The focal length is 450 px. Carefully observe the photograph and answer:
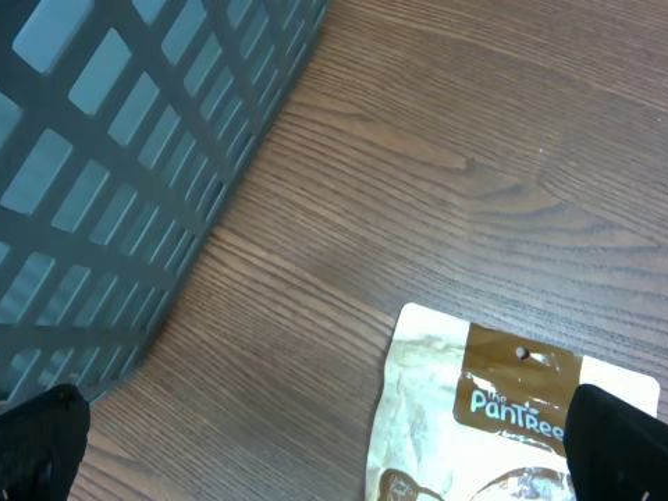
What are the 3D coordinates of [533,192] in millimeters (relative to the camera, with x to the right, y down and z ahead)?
(135, -39, 310)

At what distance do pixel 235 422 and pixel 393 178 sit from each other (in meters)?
0.20

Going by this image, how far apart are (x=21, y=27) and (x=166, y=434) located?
10.26 inches

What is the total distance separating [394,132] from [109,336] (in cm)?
22.8

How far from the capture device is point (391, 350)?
0.29 m

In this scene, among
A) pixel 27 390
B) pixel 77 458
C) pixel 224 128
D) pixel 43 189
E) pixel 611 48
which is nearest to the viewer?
pixel 77 458

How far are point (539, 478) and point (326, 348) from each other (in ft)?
0.46

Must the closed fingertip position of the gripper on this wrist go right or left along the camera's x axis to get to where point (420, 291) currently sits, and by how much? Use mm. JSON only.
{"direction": "right", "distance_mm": 61}

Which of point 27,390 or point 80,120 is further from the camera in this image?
point 27,390

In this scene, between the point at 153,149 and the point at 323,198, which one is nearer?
the point at 153,149

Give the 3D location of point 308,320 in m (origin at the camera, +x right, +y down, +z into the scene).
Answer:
(-0.018, 0.047, 0.303)

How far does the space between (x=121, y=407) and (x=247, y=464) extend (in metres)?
0.10

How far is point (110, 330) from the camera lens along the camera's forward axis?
0.22 m

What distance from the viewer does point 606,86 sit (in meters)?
0.32

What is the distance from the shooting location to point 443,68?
33.7cm

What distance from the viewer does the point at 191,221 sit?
9.83 inches

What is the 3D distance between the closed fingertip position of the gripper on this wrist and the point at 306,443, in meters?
0.21

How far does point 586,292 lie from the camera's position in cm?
29.2

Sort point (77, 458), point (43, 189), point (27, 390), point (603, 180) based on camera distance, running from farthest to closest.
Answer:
point (603, 180)
point (27, 390)
point (43, 189)
point (77, 458)

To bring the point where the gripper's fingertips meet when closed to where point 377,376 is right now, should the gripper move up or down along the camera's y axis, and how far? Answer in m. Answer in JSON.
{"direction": "down", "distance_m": 0.047}

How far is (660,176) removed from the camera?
1.000 ft

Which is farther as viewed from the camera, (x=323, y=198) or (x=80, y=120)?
(x=323, y=198)

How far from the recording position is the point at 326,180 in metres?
0.32

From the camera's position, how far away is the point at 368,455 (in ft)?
0.92

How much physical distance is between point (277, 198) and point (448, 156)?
12.5cm

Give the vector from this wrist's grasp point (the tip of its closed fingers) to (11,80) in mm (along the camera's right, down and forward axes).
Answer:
(-75, -76, 12)

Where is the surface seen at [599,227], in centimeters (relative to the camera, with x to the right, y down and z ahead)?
(17.4, -1.5, 30.1)
